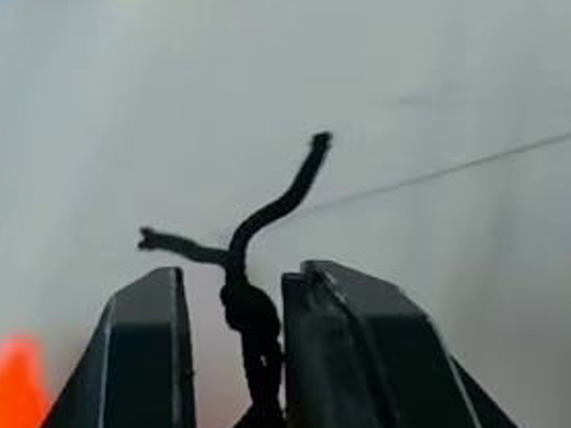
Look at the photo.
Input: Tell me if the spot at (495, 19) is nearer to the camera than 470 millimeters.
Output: Yes.
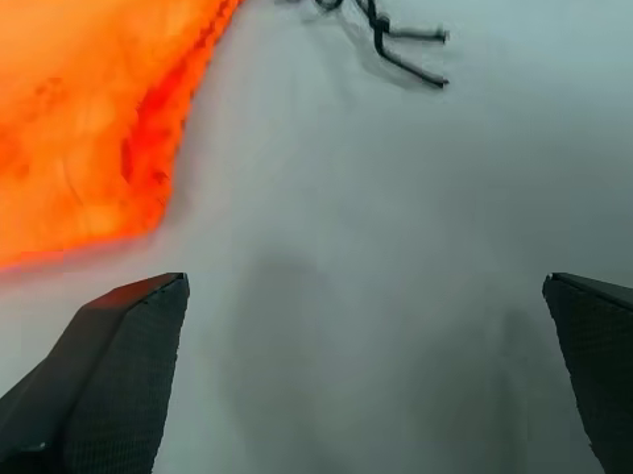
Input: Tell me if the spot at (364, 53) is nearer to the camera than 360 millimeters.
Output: Yes.
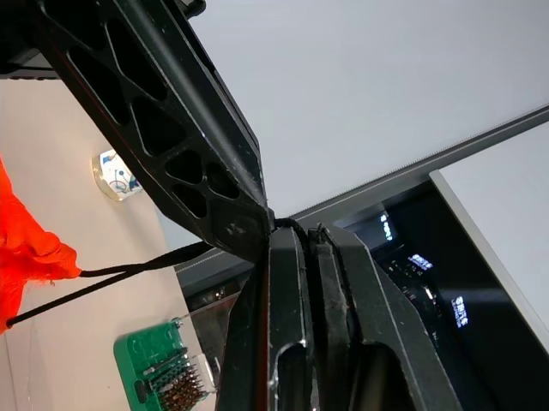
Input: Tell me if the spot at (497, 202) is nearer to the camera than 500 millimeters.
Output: No.
